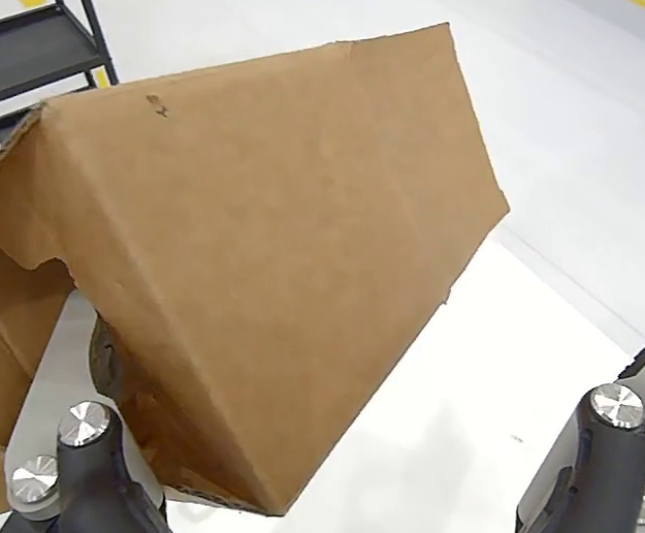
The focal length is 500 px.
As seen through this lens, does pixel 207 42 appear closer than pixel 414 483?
No

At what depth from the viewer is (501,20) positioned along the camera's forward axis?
2.01 metres

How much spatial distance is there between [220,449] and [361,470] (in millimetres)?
315

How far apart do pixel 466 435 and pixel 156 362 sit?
0.36 metres

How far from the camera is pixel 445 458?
39.8 cm

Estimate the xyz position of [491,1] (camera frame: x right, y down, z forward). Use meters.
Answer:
(0.710, -1.164, 2.098)

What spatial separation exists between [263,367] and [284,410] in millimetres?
11

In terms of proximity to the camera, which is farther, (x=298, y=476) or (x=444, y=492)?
(x=444, y=492)

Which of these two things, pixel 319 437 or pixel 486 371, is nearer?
pixel 319 437

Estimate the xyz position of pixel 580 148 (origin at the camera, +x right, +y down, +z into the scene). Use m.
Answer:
(0.816, -0.380, 1.545)

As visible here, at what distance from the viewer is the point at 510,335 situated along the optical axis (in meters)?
0.46

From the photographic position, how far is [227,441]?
0.11 m

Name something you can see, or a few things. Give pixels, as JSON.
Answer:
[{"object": "carton", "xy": [253, 243]}]

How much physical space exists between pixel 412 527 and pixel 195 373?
0.33 meters

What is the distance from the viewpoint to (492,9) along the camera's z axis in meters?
2.06

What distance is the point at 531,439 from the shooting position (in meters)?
0.40

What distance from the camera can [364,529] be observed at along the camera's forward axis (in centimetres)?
36.9

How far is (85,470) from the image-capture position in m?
0.08
